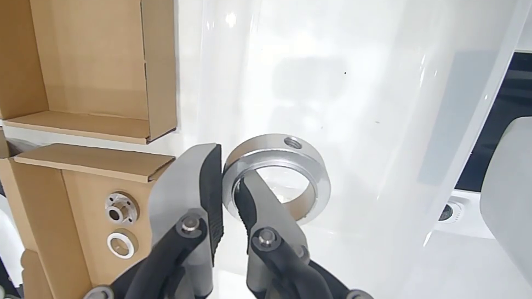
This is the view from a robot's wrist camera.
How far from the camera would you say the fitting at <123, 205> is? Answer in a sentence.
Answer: The distance between the lens and the fitting at <123, 205> is 15.1 inches.
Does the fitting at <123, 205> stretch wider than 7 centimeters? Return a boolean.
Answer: False
